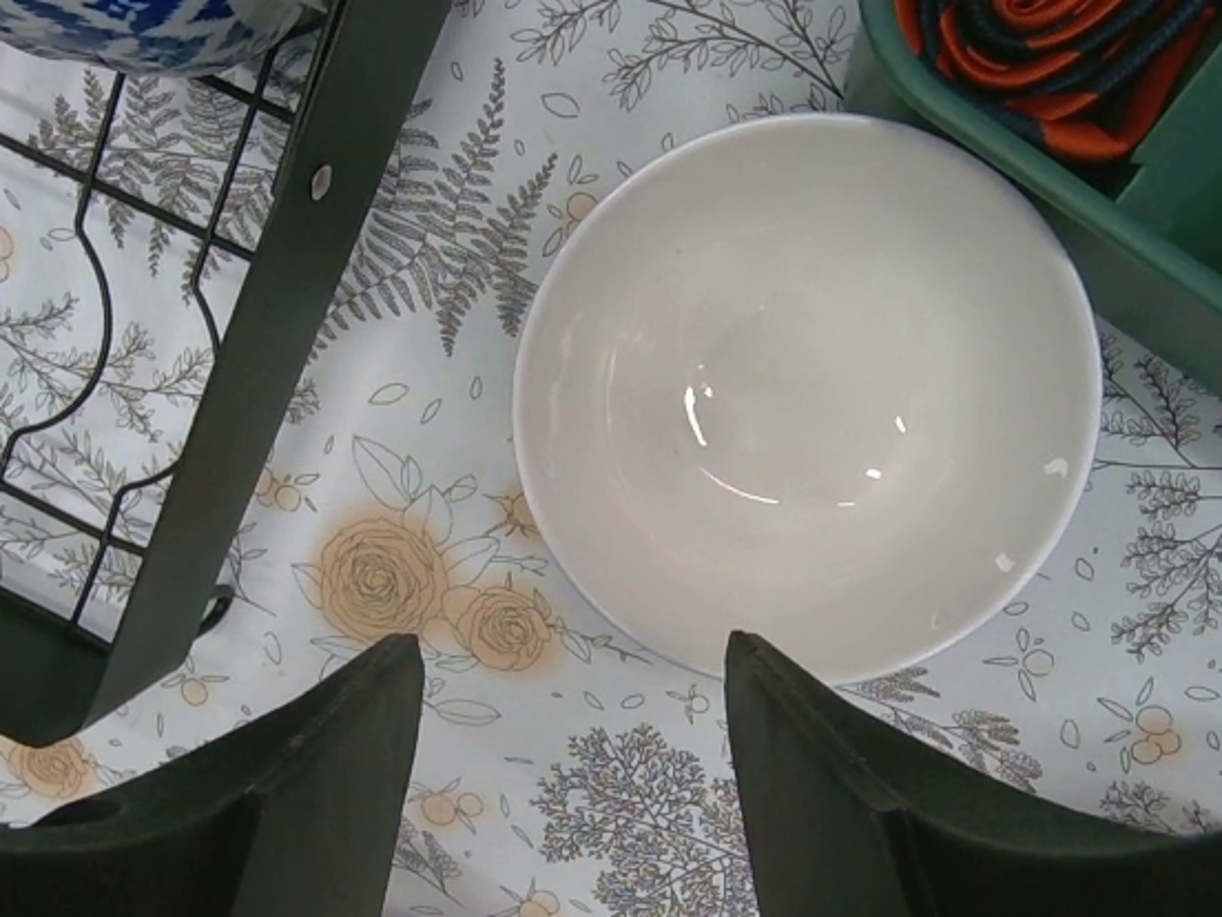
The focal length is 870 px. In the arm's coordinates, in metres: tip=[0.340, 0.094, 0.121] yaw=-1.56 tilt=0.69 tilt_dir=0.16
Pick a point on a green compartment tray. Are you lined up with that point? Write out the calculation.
Green compartment tray: pixel (1220, 222)
Going straight down, the gripper lands at: (597, 591)
Error right in the image ≈ 0.148 m
Error up in the image ≈ 0.083 m
Image right, in the arm's axes = (cos(yaw), sin(yaw)) = (cos(-1.56), sin(-1.56)) = (0.011, -1.000)
Image up, in the arm's axes = (-sin(yaw), cos(yaw)) = (1.000, 0.011)
Move = error right · image right + error up · image up = 0.148 · (0.011, -1.000) + 0.083 · (1.000, 0.011) = (0.085, -0.147) m
Goal = tip + move = (0.340, 0.094) + (0.085, -0.147) = (0.425, -0.053) m
Distance to move = √(0.085² + (-0.147)²) = 0.170 m
Lined up (within 0.02 m)? 0.170 ≥ 0.02, so no
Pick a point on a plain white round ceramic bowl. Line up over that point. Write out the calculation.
Plain white round ceramic bowl: pixel (806, 386)
Going straight down, the gripper lands at: (597, 591)
Error right in the image ≈ 0.050 m
Error up in the image ≈ 0.043 m
Image right, in the arm's axes = (cos(yaw), sin(yaw)) = (cos(-1.56), sin(-1.56)) = (0.011, -1.000)
Image up, in the arm's axes = (-sin(yaw), cos(yaw)) = (1.000, 0.011)
Move = error right · image right + error up · image up = 0.050 · (0.011, -1.000) + 0.043 · (1.000, 0.011) = (0.044, -0.050) m
Goal = tip + move = (0.340, 0.094) + (0.044, -0.050) = (0.384, 0.044) m
Distance to move = √(0.044² + (-0.050)²) = 0.067 m
Lined up to begin with (within 0.02 m)? 0.067 ≥ 0.02, so no
